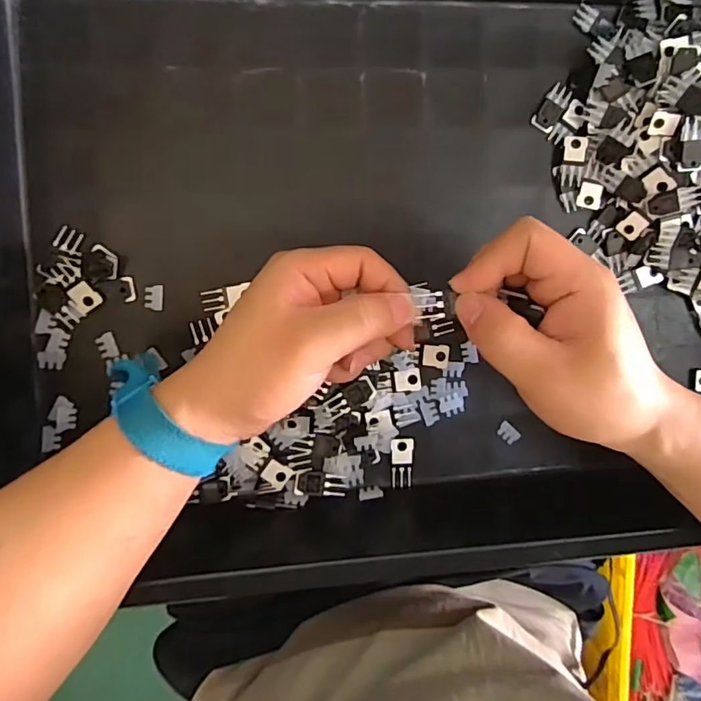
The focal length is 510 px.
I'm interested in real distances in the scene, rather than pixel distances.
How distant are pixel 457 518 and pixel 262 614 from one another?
0.222 metres

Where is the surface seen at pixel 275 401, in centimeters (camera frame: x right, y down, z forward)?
(-3.2, 1.9, 24.3)

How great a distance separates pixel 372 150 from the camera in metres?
0.332

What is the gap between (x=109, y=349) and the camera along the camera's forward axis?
13.85 inches

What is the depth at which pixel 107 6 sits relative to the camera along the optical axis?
0.299 m

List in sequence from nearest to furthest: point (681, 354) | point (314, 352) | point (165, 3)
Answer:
1. point (314, 352)
2. point (165, 3)
3. point (681, 354)

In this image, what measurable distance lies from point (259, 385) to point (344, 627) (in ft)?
0.945

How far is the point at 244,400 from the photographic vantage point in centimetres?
24.2

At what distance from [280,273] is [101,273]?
5.74 inches

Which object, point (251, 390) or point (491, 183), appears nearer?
point (251, 390)

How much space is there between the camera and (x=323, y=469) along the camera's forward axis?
0.372 m

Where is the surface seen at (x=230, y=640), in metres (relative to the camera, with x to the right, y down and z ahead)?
(-0.103, 0.251, 0.531)

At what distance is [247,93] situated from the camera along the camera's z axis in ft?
1.046

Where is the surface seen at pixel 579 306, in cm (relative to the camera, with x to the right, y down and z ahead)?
(10.2, -2.1, 21.8)

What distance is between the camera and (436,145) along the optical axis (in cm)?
32.6

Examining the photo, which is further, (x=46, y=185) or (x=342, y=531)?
(x=342, y=531)

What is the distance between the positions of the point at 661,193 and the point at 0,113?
41.6 cm

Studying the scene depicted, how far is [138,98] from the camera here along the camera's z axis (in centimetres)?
31.8

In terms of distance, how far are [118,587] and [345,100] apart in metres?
0.301

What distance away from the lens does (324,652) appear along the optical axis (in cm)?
43.8

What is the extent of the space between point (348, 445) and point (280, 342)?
150 mm

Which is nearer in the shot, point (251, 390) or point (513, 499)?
point (251, 390)

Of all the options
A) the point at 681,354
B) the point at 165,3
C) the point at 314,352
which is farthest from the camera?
the point at 681,354
